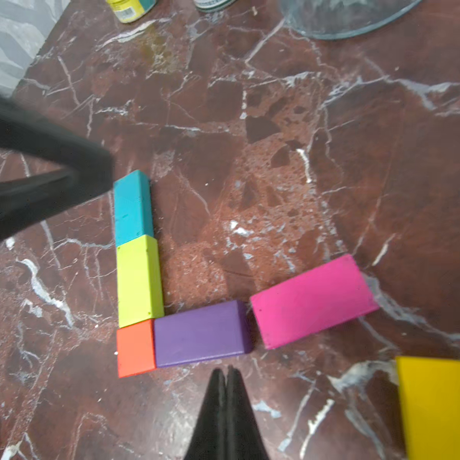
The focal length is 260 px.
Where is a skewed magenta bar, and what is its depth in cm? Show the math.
Pixel: (312, 300)
Edges: (257, 323), (365, 280)
Size in pixels = √((365 - 257)² + (323 - 280)²) = 116 px
Real size ≈ 6.1 cm
Depth = focal length · real size / size in pixels = 260 · 6.1 / 116 = 13.7 cm
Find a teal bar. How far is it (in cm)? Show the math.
Pixel: (133, 207)
Edges: (114, 209), (151, 206)
Size in pixels = √((151 - 114)² + (209 - 206)²) = 37 px
Real size ≈ 3.3 cm
Depth = focal length · real size / size in pixels = 260 · 3.3 / 37 = 23.2 cm
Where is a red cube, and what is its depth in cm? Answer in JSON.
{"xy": [137, 348], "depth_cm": 17.4}
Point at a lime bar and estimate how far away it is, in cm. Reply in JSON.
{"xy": [138, 281], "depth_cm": 19.0}
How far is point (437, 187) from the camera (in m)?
0.144
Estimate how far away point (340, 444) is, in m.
0.128
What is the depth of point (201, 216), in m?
0.202
